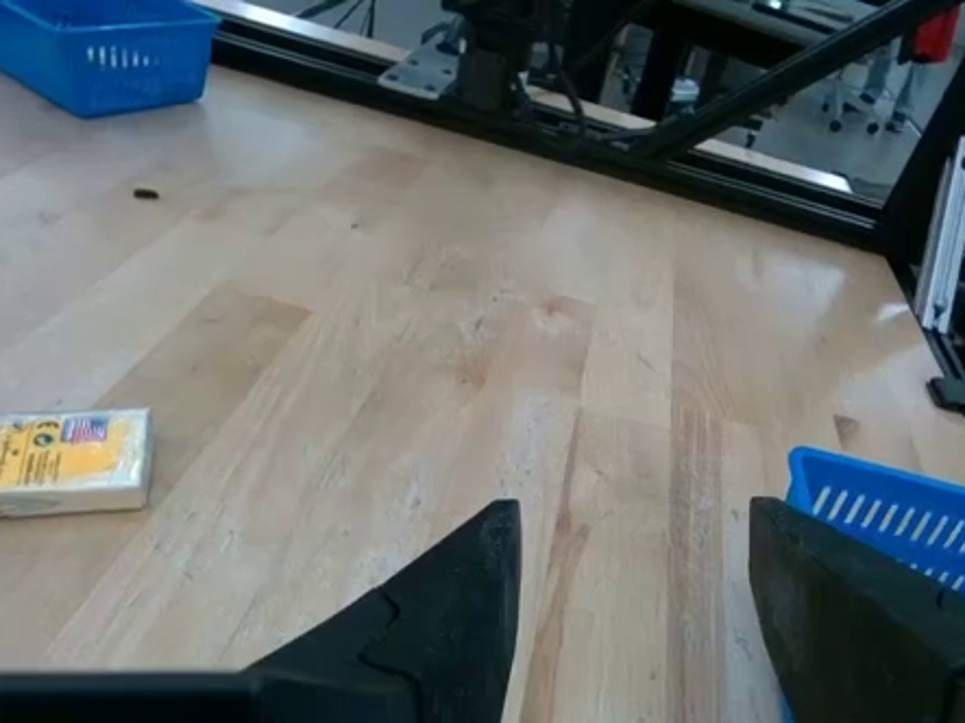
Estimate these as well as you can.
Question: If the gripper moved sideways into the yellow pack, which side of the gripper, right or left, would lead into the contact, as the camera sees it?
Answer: Left

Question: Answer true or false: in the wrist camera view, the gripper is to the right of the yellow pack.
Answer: True

